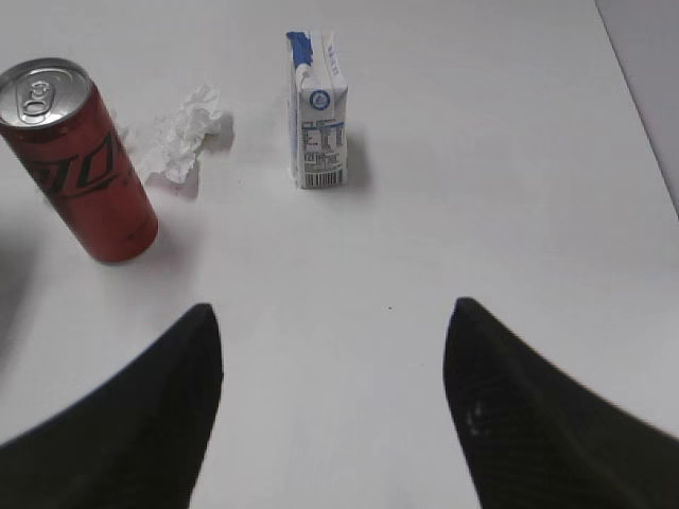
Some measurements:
What's the depth of pixel (605, 451) in this frame?
(1) 65mm (2) 119mm
-> (1) 65mm
distance from camera to the milk at pixel (317, 109)?
(1) 761mm (2) 352mm
-> (2) 352mm
Along the viewing direction, how far away is the red can at pixel (82, 165)?
(1) 672mm (2) 296mm (3) 196mm (4) 446mm
-> (2) 296mm
If I'm looking through this camera, how far away is pixel (40, 337)?
(1) 185mm (2) 52mm (3) 98mm (4) 348mm
-> (4) 348mm
Which object, pixel (23, 233) or pixel (32, 20), has more distance to the camera?
(1) pixel (23, 233) (2) pixel (32, 20)
-> (2) pixel (32, 20)
